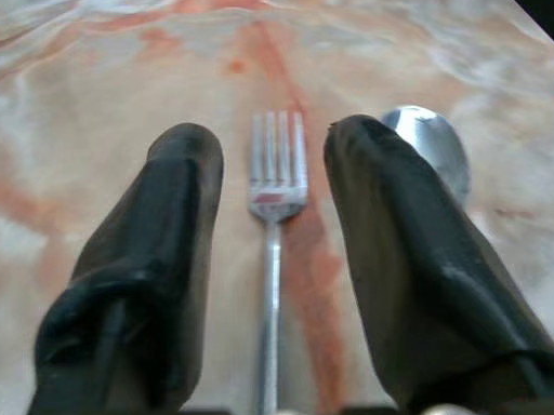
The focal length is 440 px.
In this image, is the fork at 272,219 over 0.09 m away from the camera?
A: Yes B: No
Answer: A
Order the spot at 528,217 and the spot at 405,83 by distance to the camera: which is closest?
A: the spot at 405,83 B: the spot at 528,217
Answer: B
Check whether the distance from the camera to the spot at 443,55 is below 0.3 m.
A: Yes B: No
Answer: A
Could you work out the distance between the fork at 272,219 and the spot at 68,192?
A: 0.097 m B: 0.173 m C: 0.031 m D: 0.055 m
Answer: A
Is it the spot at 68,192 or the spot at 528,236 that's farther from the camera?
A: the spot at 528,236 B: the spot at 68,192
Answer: B
